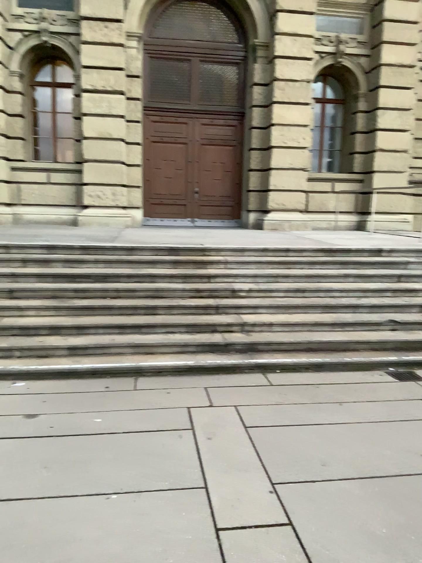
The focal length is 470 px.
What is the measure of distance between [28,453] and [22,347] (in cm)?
193

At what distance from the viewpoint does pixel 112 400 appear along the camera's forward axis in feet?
12.9

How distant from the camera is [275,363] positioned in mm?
4902

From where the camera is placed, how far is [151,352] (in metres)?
4.95

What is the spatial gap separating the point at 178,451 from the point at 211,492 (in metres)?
0.52

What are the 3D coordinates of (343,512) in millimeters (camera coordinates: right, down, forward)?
(714, 1274, 2508)

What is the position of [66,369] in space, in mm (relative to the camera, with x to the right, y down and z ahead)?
(-1423, 929, 4605)

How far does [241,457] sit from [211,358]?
6.23ft

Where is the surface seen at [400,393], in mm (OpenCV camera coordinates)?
(1706, 1063, 4191)

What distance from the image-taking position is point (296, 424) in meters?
3.56

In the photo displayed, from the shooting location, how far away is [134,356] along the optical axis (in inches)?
192

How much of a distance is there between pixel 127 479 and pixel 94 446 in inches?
19.0

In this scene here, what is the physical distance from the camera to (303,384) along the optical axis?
438 centimetres

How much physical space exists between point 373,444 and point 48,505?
216cm

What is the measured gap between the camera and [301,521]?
7.97 feet

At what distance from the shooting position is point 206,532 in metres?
2.33

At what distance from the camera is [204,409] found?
3.81m
